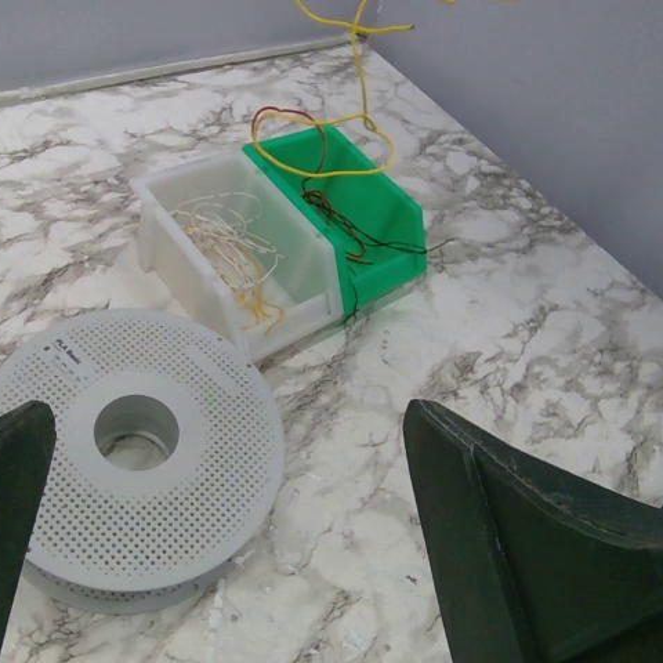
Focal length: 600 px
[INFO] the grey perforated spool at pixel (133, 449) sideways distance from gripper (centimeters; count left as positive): +8.8
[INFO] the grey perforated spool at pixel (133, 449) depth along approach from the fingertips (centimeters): 14.6
